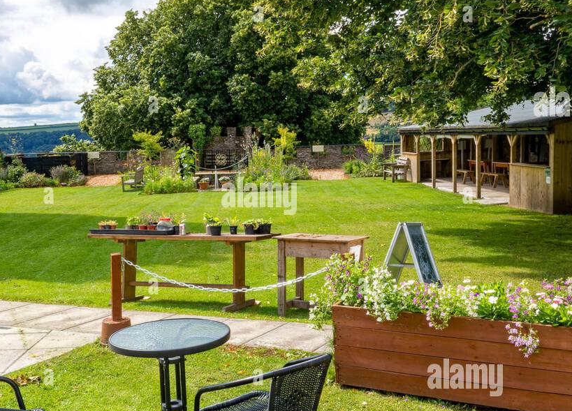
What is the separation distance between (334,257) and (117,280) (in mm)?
2491

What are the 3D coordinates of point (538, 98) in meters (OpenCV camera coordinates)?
(5.57, -2.36, 14.76)

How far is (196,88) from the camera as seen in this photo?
125 feet

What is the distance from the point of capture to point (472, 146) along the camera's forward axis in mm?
33484

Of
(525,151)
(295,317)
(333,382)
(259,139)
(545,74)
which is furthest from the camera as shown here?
(259,139)

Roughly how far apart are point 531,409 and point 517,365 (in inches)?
13.6

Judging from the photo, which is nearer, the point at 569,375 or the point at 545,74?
the point at 569,375

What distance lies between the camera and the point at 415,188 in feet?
88.6

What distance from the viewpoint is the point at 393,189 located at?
87.0ft

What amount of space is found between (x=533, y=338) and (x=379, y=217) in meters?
13.0

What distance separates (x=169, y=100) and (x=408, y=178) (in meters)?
14.5

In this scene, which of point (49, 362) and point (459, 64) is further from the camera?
point (459, 64)

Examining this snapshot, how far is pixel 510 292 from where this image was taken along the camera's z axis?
205 inches

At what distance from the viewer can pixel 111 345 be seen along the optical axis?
4291mm

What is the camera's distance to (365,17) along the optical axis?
49.4 feet

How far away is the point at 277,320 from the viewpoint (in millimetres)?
8097

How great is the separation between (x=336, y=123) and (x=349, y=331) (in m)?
34.6

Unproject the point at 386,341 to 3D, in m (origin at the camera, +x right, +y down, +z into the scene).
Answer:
(0.84, 1.14, 5.47)

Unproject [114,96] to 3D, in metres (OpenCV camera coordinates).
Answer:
(-10.53, -6.66, 39.83)

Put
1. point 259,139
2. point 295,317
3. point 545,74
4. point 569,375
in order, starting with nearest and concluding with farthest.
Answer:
point 569,375, point 295,317, point 545,74, point 259,139

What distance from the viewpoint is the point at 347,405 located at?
5.32 metres

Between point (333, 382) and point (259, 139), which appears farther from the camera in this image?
point (259, 139)

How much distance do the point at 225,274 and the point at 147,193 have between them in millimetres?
15540
